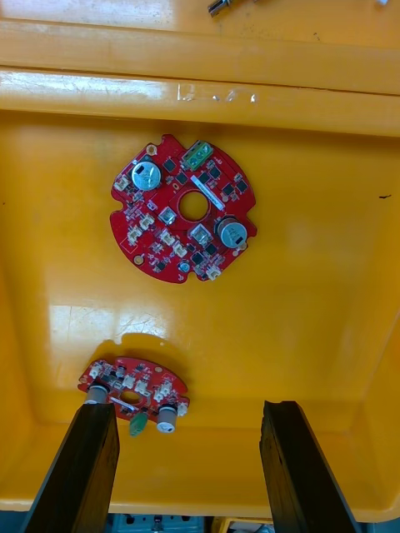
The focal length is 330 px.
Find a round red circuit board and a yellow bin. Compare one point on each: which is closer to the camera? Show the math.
Round red circuit board: at (154, 231), depth ≈ 21.0 cm
Yellow bin: at (314, 113), depth ≈ 13.3 cm
Depths: 13.3 < 21.0
Closer to the camera: yellow bin
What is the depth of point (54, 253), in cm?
23.2
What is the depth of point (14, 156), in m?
0.204
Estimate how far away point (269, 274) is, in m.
0.238
